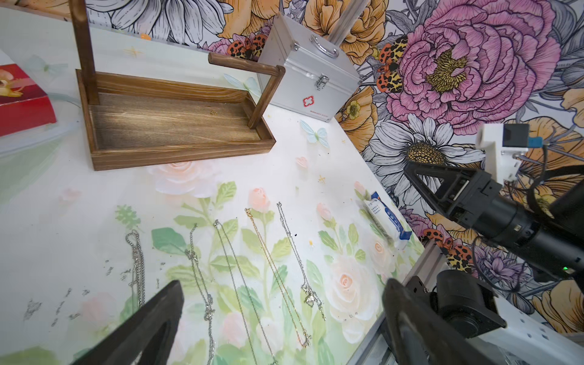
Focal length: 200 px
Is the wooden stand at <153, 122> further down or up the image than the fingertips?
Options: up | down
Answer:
up
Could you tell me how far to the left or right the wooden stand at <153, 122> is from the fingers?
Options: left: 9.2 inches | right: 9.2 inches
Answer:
left: 9.2 inches
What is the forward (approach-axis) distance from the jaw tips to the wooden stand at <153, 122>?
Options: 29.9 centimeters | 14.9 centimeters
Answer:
29.9 centimeters
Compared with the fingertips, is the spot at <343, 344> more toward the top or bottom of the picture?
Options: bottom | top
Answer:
bottom
